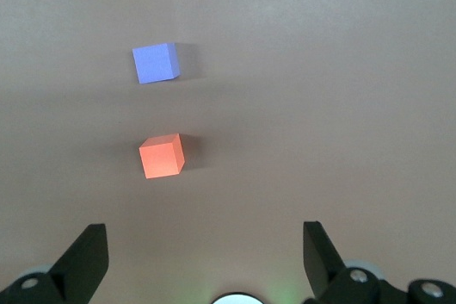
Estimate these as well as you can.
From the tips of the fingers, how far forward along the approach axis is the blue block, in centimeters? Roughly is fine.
Along the tool axis, the blue block sits beyond the tool tip by 41 cm.
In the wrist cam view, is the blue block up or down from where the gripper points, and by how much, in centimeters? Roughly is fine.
In tool coordinates, the vertical delta from the gripper's pointing axis to the blue block is 8 cm up.
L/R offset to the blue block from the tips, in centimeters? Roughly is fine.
The horizontal offset in the image from the tool tip to the blue block is 10 cm left.
